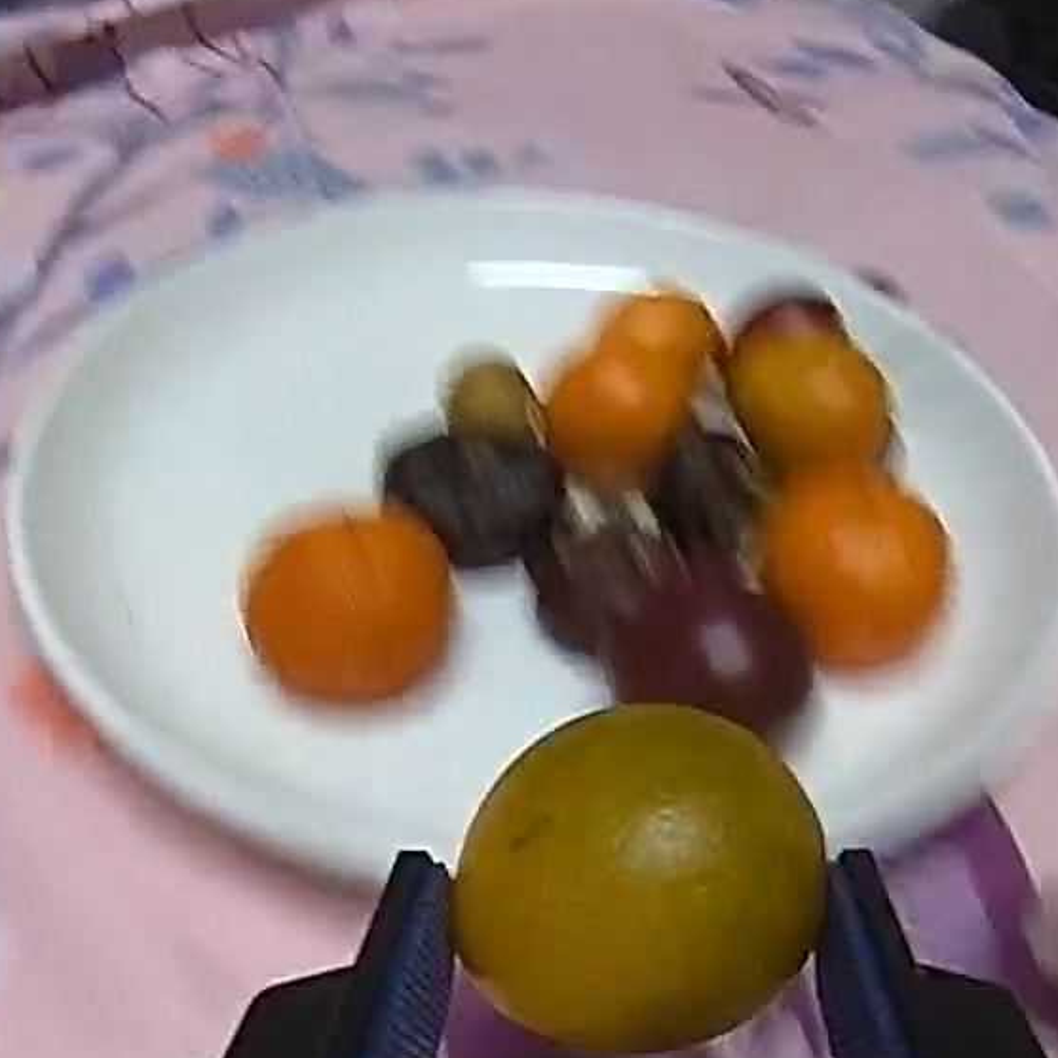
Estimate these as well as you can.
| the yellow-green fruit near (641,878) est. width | 1.4 in |
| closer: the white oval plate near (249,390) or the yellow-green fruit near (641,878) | the yellow-green fruit |
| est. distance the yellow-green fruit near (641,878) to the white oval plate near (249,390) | 9.4 in |
